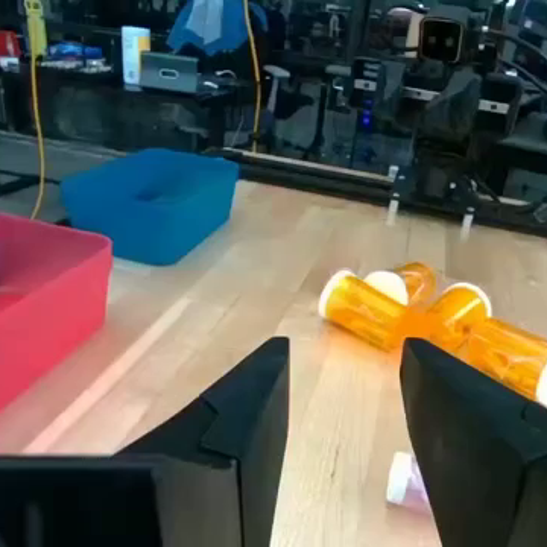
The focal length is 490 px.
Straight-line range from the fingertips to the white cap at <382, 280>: 313 mm.
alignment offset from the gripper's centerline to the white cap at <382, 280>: Right by 57 mm / down by 87 mm.
